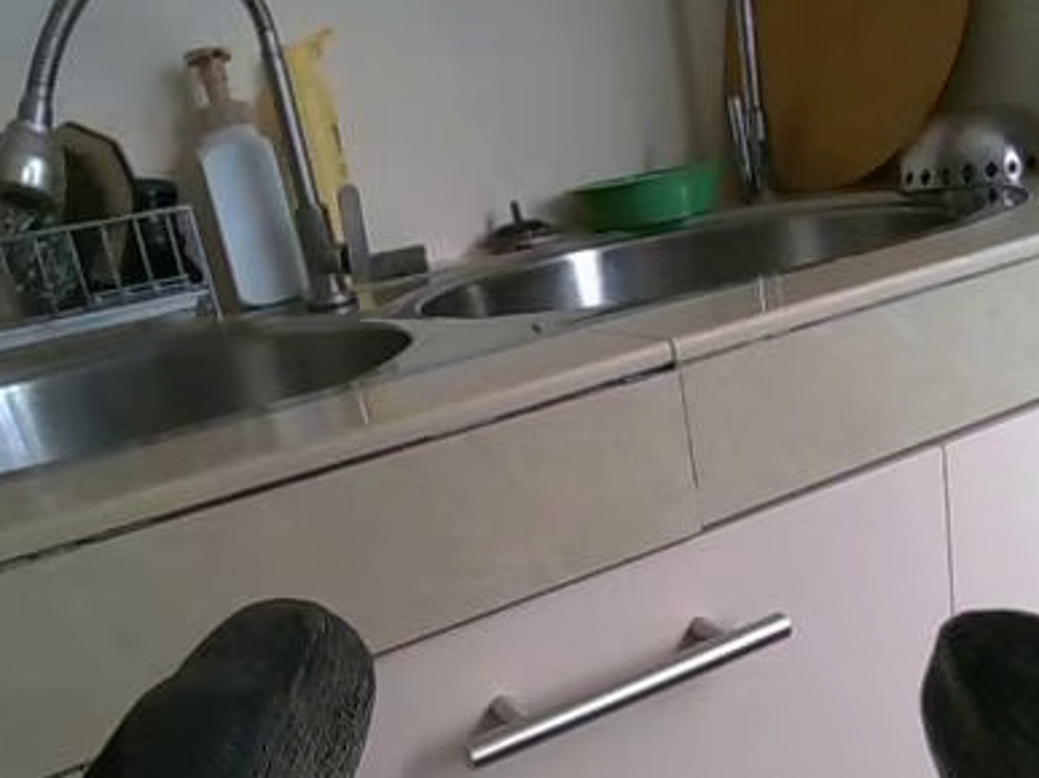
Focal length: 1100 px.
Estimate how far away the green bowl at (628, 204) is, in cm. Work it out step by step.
Actual span: about 12.1 cm
Edges: (579, 213), (719, 188)
Span in the image = sqrt((719 - 579)^2 + (213 - 188)^2) = 142 px
Depth = focal length * actual span / span in the image = 1100 * 12.1 / 142 = 93.7 cm
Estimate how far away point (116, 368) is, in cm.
74.7
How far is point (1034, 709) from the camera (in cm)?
8.3
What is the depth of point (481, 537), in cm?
38.0
